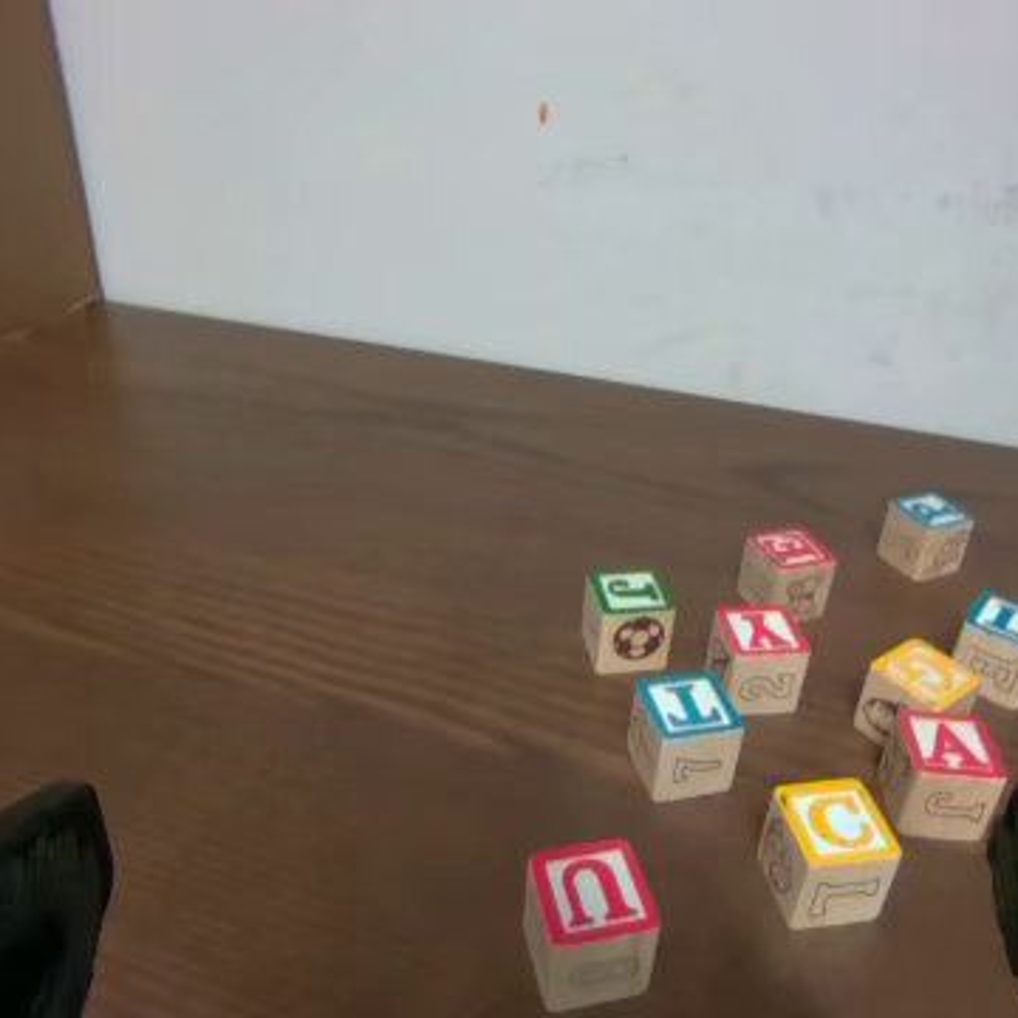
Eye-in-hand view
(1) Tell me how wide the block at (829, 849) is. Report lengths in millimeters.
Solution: 43mm.
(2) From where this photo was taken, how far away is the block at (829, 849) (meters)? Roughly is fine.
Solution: 0.27m.
